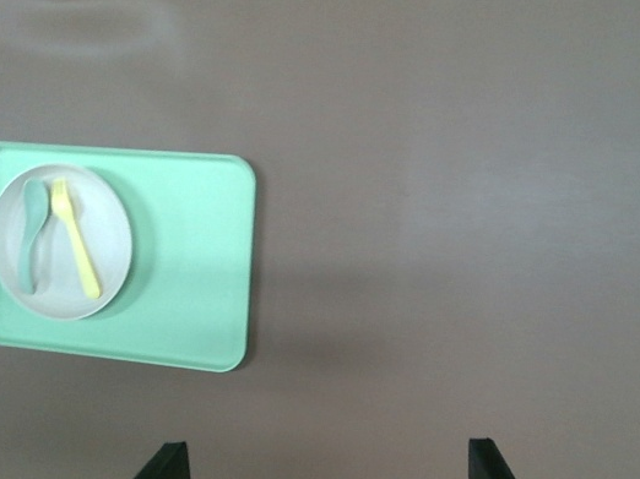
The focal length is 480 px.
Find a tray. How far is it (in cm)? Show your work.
Position in the image: (179, 310)
Opposite edges: (105, 357), (118, 150)
Apparent size = √((118 − 105)² + (357 − 150)²) = 207 px
Actual size ≈ 26.6 cm
Depth = focal length × actual size ÷ apparent size = 480 × 26.6 ÷ 207 = 61.7 cm
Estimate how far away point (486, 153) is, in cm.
53.0
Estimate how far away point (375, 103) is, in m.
0.544
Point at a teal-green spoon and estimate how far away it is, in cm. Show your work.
Position in the image: (34, 190)
Opposite edges: (29, 293), (37, 179)
Apparent size = √((37 − 29)² + (293 − 179)²) = 114 px
Actual size ≈ 14.5 cm
Depth = focal length × actual size ÷ apparent size = 480 × 14.5 ÷ 114 = 61.1 cm
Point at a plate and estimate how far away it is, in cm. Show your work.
Position in the image: (59, 298)
Opposite edges: (60, 164), (60, 319)
Apparent size = 319 − 164 = 155 px
Actual size ≈ 19.5 cm
Depth = focal length × actual size ÷ apparent size = 480 × 19.5 ÷ 155 = 60.4 cm
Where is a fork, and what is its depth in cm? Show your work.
Position in the image: (61, 208)
Opposite edges: (54, 181), (92, 298)
Apparent size = √((92 − 54)² + (298 − 181)²) = 123 px
Actual size ≈ 15.4 cm
Depth = focal length × actual size ÷ apparent size = 480 × 15.4 ÷ 123 = 60.1 cm
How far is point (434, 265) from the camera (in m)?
0.548
